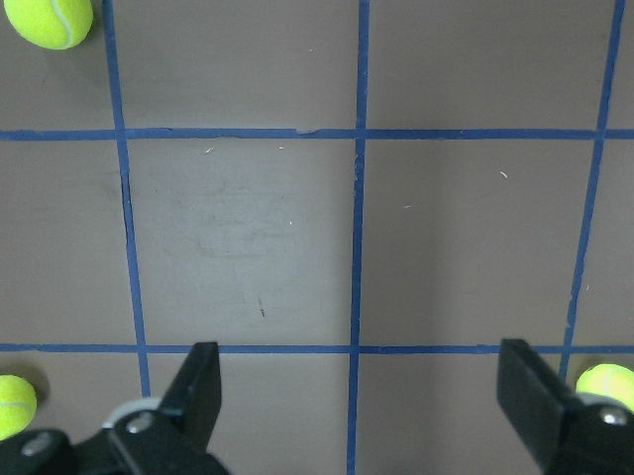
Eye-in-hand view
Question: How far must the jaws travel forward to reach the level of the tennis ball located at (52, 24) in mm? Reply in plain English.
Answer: The tennis ball located at (52, 24): 261 mm.

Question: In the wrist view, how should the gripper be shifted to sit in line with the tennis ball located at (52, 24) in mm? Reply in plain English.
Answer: 246 mm to the left and 165 mm up to line up with the tennis ball located at (52, 24).

